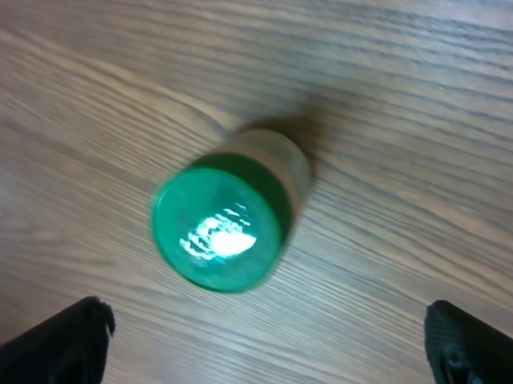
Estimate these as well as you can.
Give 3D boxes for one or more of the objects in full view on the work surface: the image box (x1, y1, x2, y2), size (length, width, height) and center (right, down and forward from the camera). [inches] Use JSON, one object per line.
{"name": "green-capped bottle", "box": [152, 130, 311, 293], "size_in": [2.4, 2.3, 3.5], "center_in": [-0.2, 0.1, 7.6]}

